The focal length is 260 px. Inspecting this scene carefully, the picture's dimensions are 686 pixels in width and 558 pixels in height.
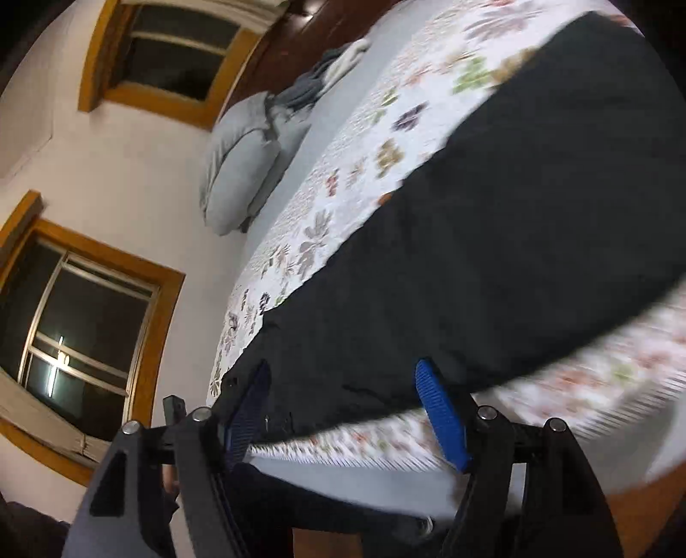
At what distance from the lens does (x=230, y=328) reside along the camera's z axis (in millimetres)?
1034

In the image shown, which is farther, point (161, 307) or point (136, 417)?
point (161, 307)

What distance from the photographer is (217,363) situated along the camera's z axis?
99.2cm

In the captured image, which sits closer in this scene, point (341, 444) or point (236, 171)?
point (341, 444)

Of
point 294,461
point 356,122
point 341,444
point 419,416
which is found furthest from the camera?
point 356,122

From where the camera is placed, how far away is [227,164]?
1153 millimetres

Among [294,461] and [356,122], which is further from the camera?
[356,122]

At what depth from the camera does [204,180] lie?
1.273 m

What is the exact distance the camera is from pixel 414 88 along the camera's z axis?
0.360 metres

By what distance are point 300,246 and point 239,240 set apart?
1.585m

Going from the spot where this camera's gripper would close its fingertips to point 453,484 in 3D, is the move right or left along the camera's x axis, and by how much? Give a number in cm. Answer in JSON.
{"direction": "right", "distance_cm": 8.9}

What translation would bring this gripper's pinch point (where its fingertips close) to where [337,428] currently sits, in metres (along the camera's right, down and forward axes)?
(-0.007, 0.124, 0.152)

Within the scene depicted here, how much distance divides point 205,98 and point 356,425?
7.745 ft

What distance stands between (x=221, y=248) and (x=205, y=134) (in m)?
1.033

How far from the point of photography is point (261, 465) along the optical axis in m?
0.436

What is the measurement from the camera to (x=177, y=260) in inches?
66.66

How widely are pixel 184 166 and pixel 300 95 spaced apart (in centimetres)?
123.2

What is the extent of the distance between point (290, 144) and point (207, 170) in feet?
1.681

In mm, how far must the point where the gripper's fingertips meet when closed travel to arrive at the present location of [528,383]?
123

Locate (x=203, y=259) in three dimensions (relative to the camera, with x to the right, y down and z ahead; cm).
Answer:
(-107.1, -24.9, 182.3)

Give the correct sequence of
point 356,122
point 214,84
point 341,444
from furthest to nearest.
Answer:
point 214,84 → point 356,122 → point 341,444

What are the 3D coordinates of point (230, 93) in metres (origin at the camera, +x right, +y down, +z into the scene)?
(-0.836, -1.473, 1.413)

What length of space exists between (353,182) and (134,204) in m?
1.977

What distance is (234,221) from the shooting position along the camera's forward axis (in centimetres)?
141.9

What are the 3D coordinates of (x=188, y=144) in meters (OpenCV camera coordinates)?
(-1.304, -1.242, 1.688)

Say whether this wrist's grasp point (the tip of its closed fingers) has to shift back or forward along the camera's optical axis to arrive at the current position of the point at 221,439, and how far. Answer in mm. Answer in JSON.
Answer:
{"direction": "back", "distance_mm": 63}

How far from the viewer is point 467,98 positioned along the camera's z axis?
227 millimetres
